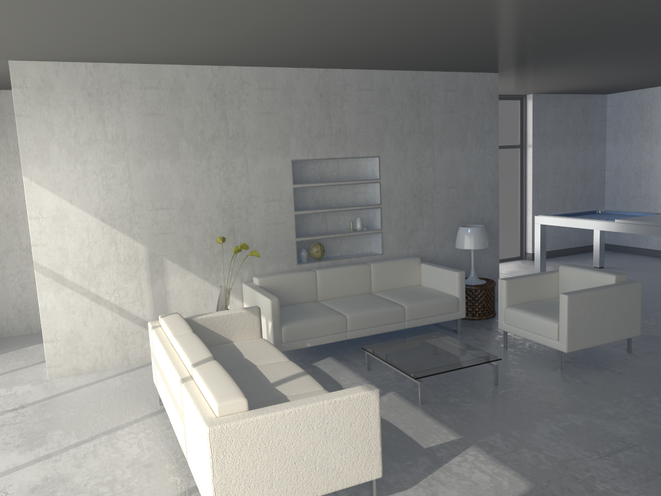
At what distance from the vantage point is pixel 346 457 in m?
2.59

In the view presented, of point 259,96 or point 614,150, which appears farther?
point 614,150

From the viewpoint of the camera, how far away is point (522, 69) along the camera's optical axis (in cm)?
597

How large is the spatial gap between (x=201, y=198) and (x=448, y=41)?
2.41m

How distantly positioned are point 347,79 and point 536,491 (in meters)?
3.94

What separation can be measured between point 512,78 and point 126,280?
4800 millimetres

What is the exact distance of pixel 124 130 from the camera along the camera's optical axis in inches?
184

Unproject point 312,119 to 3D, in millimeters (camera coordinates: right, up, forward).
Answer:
(-166, 1201, 5337)

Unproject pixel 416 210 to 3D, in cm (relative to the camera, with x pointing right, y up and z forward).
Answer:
(88, 38, 592)

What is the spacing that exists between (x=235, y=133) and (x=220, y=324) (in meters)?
1.82

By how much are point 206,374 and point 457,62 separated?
13.0 ft

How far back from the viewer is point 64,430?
3700mm

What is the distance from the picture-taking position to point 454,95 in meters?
5.96

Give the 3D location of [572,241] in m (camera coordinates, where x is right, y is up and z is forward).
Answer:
(3.87, 0.11, 9.13)

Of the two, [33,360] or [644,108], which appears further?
[644,108]

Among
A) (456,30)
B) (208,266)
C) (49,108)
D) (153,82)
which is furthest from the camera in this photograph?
(208,266)

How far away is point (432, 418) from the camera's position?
11.9 ft

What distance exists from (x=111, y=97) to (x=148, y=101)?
0.29 m

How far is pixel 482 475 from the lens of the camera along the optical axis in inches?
116

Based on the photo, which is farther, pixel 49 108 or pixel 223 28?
pixel 49 108

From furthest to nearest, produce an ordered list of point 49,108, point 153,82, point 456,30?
1. point 153,82
2. point 49,108
3. point 456,30

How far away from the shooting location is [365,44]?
4340 mm

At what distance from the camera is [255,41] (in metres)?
4.02
